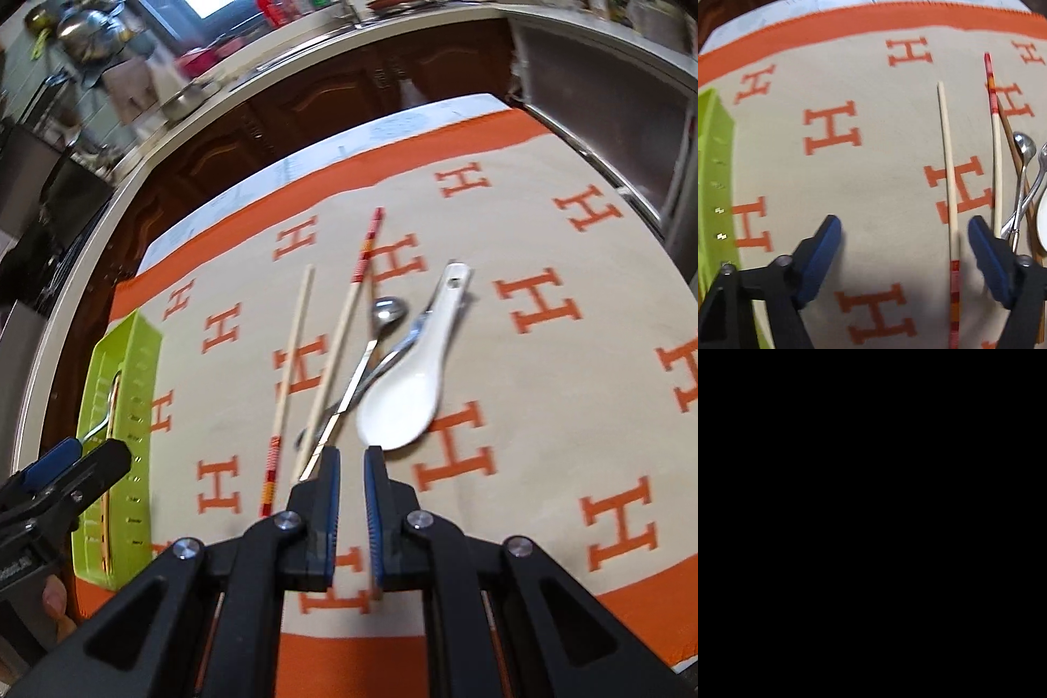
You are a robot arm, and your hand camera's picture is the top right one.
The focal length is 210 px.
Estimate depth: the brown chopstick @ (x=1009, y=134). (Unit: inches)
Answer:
~6.2 inches.
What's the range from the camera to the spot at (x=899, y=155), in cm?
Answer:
~16.1 centimeters.
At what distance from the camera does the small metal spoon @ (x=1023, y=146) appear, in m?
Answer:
~0.148 meters.
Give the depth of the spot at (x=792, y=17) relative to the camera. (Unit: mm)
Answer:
~249 millimeters.
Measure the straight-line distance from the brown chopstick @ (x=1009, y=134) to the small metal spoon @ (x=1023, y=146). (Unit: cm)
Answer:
~1.7 centimeters.
